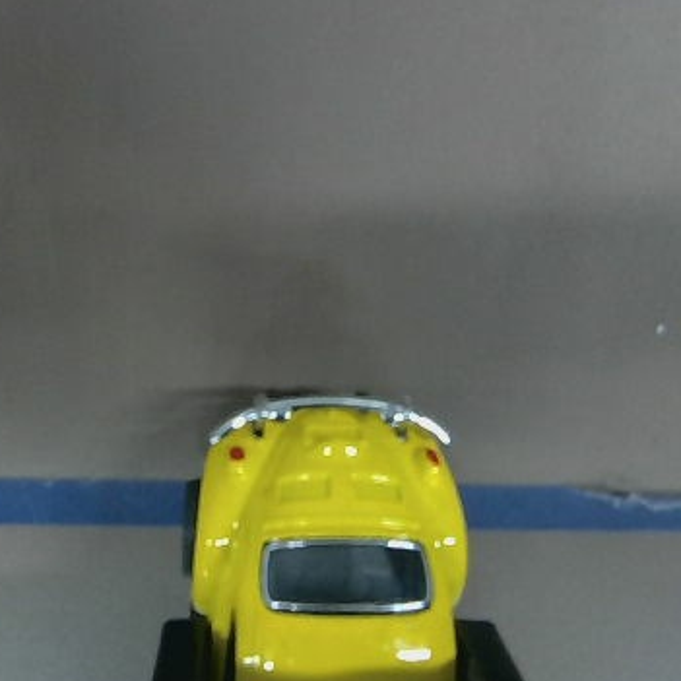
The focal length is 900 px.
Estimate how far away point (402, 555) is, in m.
0.13
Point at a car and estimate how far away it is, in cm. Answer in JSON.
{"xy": [330, 518], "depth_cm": 13.6}
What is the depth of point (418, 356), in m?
0.17
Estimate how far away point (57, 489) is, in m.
0.18
